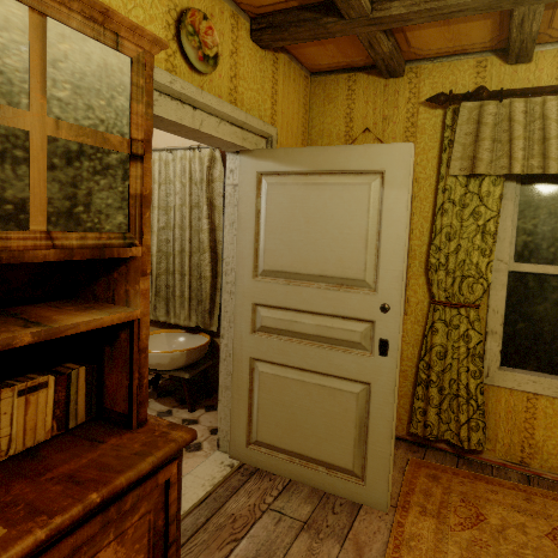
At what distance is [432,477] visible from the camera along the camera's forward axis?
8.39 ft

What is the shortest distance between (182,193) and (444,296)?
2.58 meters

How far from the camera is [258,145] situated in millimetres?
2492

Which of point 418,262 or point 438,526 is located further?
point 418,262

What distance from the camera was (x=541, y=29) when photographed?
6.89ft

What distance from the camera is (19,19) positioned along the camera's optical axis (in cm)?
90

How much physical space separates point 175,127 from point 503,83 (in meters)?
2.17

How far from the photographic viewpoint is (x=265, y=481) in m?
2.57

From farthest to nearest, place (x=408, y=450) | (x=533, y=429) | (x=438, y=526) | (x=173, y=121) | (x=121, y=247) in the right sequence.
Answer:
(x=408, y=450)
(x=533, y=429)
(x=438, y=526)
(x=173, y=121)
(x=121, y=247)

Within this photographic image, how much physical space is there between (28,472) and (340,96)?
295 centimetres

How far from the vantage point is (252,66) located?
2399 millimetres

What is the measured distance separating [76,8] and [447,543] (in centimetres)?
272

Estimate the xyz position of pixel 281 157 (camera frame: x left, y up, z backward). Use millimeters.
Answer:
(-26, 756, -2338)

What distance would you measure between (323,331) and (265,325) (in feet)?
1.35

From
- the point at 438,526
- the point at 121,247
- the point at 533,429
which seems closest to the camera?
the point at 121,247

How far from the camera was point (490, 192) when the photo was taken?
240cm

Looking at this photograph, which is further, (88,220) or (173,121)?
(173,121)

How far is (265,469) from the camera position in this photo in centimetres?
263

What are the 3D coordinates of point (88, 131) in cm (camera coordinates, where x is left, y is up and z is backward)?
(51, 40, -107)

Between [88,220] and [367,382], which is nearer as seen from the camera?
[88,220]

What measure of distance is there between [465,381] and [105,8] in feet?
9.07

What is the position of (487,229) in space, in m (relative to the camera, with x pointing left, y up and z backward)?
(-1.42, 0.34, -2.44)

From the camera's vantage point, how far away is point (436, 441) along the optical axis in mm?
2884
